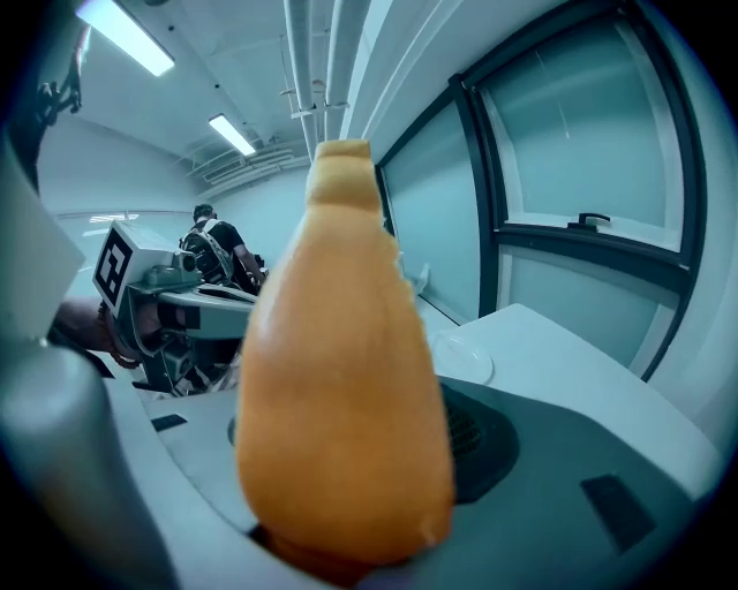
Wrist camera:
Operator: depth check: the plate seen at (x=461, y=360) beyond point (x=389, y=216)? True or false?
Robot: False.
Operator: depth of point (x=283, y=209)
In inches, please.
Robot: 132.8 inches.
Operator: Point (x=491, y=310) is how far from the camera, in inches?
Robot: 38.0 inches.
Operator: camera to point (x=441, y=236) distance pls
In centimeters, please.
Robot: 138.1 centimeters.
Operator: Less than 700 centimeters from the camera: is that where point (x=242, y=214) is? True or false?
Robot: True.
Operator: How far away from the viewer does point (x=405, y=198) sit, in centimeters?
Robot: 175.6 centimeters.
